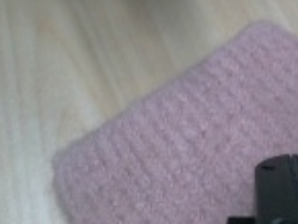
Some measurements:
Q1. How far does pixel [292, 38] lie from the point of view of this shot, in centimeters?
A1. 14.4cm

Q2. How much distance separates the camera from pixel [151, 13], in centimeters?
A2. 16.6cm

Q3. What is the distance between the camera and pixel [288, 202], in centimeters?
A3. 7.7cm

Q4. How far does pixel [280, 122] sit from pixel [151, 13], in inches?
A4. 2.5in

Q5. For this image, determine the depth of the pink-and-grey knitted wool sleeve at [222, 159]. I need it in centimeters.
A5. 12.9cm

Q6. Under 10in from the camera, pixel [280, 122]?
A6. Yes

